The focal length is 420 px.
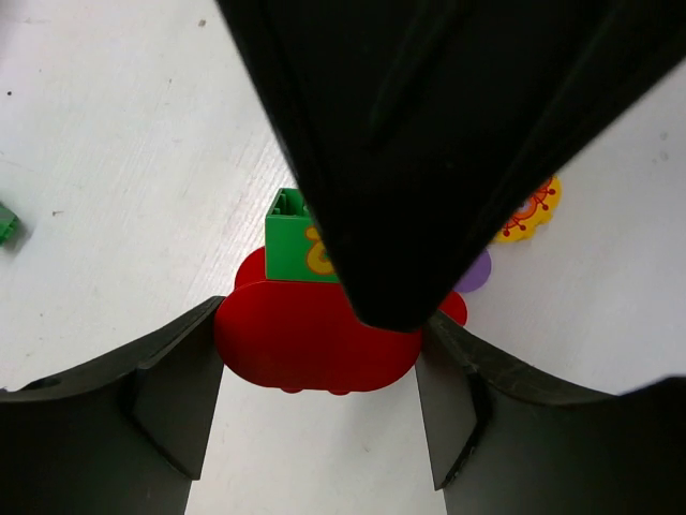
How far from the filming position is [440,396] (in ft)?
0.351

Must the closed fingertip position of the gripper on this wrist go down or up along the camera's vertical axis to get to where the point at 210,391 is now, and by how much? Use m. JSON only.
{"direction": "down", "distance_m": 0.023}

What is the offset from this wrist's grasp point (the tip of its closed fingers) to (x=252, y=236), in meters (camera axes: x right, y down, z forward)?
(-0.062, -0.037, 0.195)

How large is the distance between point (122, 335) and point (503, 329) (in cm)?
31.1

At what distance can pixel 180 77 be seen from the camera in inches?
13.95

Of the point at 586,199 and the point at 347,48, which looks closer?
the point at 347,48

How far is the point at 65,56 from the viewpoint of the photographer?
365 mm

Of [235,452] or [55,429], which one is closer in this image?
[55,429]

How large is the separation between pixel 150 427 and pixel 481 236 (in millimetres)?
76

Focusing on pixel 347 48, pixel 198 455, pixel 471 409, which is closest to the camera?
pixel 347 48

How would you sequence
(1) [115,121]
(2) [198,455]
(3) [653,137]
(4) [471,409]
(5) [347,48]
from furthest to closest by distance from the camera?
(1) [115,121] > (3) [653,137] > (2) [198,455] > (4) [471,409] > (5) [347,48]

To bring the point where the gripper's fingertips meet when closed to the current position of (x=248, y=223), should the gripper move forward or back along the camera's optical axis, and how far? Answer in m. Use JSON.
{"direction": "forward", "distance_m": 0.196}

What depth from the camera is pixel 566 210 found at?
1.050ft

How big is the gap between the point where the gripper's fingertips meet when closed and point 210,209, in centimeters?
23.0

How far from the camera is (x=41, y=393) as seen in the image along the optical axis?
67 millimetres

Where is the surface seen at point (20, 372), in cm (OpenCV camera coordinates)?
(-27.3, 9.7, 36.2)

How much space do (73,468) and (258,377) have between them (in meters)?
0.071

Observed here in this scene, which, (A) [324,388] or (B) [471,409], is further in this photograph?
(A) [324,388]

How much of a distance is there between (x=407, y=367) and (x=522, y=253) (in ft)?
0.754

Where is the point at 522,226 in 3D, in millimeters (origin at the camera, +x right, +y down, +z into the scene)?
(132, -24, 294)

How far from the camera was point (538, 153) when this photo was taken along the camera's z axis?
0.052 m

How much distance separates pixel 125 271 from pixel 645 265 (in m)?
0.413

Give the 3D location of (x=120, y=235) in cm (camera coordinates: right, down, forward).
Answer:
(-18.2, -2.2, 35.6)

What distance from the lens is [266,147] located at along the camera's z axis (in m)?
0.345

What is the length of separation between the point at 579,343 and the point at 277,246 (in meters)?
0.293

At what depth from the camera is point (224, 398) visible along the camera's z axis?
34.4 cm

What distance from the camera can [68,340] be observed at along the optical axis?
359 mm
